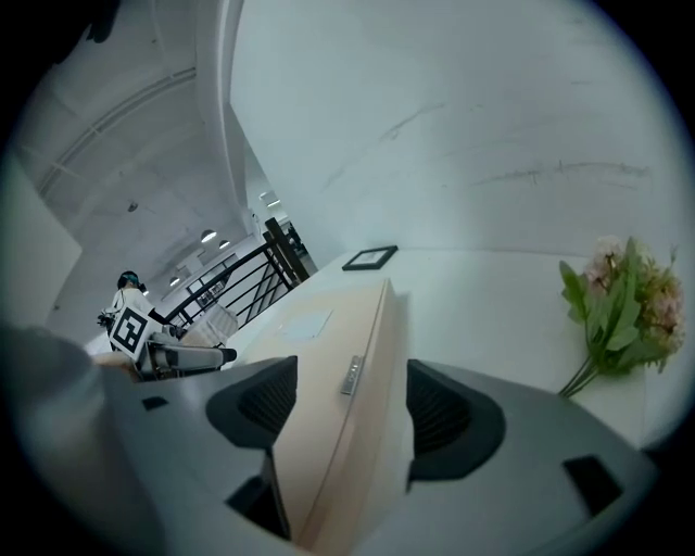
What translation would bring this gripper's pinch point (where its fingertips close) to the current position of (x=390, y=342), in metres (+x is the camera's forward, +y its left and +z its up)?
(0.098, -0.060, -0.032)

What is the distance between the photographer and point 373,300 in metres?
0.220

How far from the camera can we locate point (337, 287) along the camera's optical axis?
46.9cm

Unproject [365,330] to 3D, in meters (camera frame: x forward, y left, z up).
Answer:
(0.184, -0.018, -0.061)

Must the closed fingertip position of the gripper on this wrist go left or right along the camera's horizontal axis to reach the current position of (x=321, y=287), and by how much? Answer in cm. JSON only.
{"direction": "left", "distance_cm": 8.2}

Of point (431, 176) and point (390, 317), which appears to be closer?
point (390, 317)

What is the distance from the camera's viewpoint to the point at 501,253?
24.7cm

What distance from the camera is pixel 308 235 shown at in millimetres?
1003

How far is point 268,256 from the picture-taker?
2.288 m

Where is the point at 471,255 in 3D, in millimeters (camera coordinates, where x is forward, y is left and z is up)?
(288, -249, 46)

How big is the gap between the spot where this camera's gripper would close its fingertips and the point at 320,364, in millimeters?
77

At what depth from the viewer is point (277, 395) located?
0.067 m

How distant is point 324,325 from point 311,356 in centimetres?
4.8

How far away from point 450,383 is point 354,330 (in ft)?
0.429

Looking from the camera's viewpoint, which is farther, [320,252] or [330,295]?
[320,252]

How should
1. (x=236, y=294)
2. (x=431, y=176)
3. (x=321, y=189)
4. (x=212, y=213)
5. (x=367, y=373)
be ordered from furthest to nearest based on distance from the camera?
1. (x=212, y=213)
2. (x=236, y=294)
3. (x=321, y=189)
4. (x=431, y=176)
5. (x=367, y=373)

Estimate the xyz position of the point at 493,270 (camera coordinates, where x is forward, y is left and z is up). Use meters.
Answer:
(0.226, -0.244, 0.013)

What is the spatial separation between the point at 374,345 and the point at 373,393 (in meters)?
0.048

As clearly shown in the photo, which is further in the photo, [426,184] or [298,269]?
[298,269]

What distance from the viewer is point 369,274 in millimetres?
441

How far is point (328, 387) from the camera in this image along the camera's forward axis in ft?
0.458

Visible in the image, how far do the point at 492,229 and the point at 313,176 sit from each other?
0.630 metres

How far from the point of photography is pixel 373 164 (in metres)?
0.365

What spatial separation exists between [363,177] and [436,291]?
361 mm

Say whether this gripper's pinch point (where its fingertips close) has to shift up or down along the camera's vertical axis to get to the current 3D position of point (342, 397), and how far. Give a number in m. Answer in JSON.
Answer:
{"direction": "down", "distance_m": 0.052}

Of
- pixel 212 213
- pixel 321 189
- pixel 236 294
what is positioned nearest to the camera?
pixel 321 189
